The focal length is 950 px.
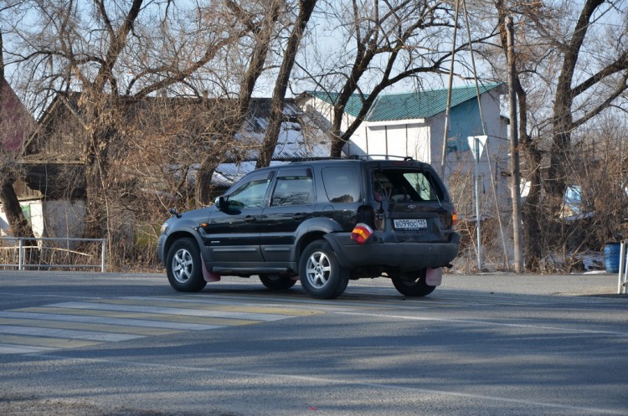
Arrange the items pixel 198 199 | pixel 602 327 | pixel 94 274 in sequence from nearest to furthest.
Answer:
1. pixel 602 327
2. pixel 94 274
3. pixel 198 199

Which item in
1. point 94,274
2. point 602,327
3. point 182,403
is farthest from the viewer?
point 94,274

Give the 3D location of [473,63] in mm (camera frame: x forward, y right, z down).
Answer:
(24859, 4191, -3806)

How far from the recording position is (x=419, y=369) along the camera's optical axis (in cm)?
789

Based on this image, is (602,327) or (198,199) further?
(198,199)

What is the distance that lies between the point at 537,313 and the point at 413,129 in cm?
4039

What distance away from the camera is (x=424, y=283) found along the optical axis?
13789 mm

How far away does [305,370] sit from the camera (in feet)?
26.1

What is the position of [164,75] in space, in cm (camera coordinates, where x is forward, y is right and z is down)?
(2538, -401, -355)

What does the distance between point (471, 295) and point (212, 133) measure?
38.6 ft

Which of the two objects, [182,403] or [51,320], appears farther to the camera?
[51,320]

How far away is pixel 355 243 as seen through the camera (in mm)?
12422

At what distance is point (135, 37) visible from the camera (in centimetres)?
2684

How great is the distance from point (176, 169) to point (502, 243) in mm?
8869

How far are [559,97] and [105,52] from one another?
43.0 ft

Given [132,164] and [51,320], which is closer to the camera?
[51,320]

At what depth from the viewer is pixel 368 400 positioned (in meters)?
6.74

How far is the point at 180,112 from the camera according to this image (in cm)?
2480

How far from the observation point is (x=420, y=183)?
13273 mm

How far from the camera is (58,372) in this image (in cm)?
802

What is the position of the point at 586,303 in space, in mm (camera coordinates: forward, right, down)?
(13328, 3839, 1345)

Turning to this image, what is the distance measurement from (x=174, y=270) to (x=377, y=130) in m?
39.1

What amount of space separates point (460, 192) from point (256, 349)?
18.4 meters
